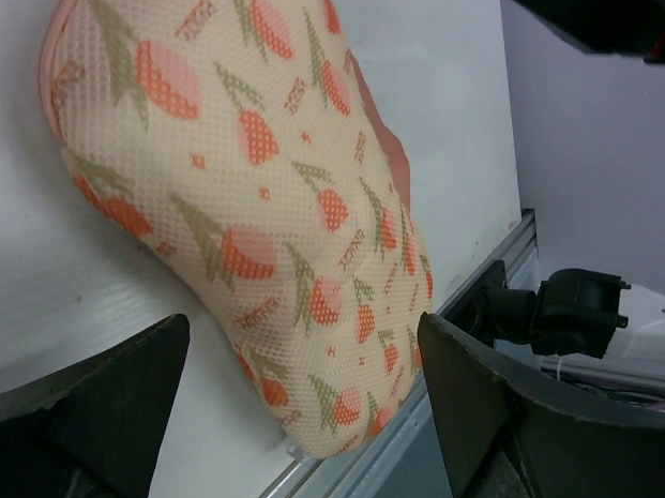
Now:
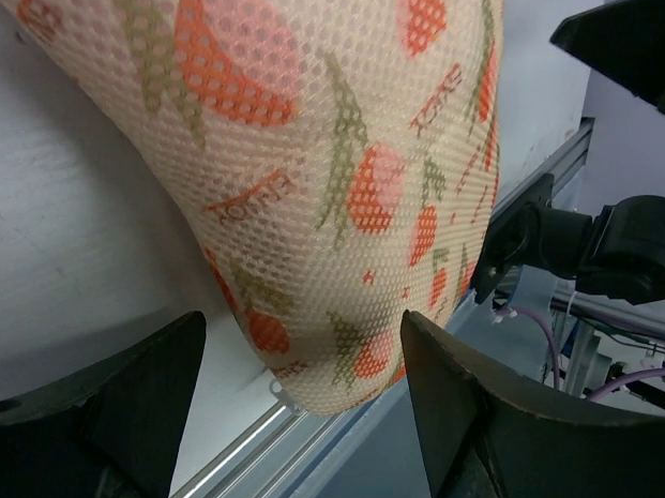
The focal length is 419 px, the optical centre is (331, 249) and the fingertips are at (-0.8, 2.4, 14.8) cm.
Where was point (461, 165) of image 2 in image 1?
[382, 277]
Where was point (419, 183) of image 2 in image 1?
[352, 293]
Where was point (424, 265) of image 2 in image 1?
[372, 342]
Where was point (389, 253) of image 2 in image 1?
[342, 335]
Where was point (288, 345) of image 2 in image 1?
[287, 399]
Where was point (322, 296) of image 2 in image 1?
[304, 365]
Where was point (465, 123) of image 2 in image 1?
[376, 255]
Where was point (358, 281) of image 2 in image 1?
[324, 354]
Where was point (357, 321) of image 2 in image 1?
[329, 381]
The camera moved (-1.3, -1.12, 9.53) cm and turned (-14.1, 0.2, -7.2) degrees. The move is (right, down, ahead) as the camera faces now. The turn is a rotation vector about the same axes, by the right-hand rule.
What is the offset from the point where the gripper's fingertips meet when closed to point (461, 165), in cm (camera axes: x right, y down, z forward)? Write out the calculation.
Match in image 1: (382, 277)
Lens distortion: small
With the camera's turn undone = (382, 277) rotated by (14.1, -0.2, 7.2) degrees = (384, 180)
Disparity in x = 384 − 461 = -77 px
Pixels from centre = 384 − 331 = 53 px
Depth = (focal length × move right − pixels from centre × move ahead) / disparity = (419 × (-1.3) − 53 × 9.53) / (-77) = (-544.7 − 505.09) / (-77) = -1049.79 / (-77) = 13.6 cm
Right of the camera = (x − centre x) × depth / focal length = (461 − 331) × 13.6 / 419 = 4.2 cm
Down from the camera = (y − centre y) × depth / focal length = (165 − 249) × 13.6 / 419 = -2.7 cm
From the fingertips = (right, down, depth) − fingertips = (4.2, -2.7, 13.6) − (-0.8, 2.4, 14.8) = (5.0, -5.1, -1.2) cm
Is that point where the fingertips would close? no
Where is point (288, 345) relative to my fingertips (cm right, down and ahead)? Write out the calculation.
Match in image 1: (287, 399)
Lens distortion: small
With the camera's turn undone = (287, 399) rotated by (14.1, -0.2, 7.2) degrees = (277, 284)
Disparity in y = 284 − 345 = -61 px
Pixels from centre = 284 − 249 = 35 px
Depth = (focal length × move down − pixels from centre × move ahead) / disparity = (419 × (-1.12) − 35 × 9.53) / (-61) = (-469.28 − 333.55) / (-61) = -802.83 / (-61) = 13.2 cm
Right of the camera = (x − centre x) × depth / focal length = (288 − 331) × 13.2 / 419 = -1.4 cm
Down from the camera = (y − centre y) × depth / focal length = (345 − 249) × 13.2 / 419 = 3.0 cm
From the fingertips = (right, down, depth) − fingertips = (-1.4, 3.0, 13.2) − (-0.8, 2.4, 14.8) = (-0.6, 0.6, -1.6) cm
Is that point where the fingertips would close? yes
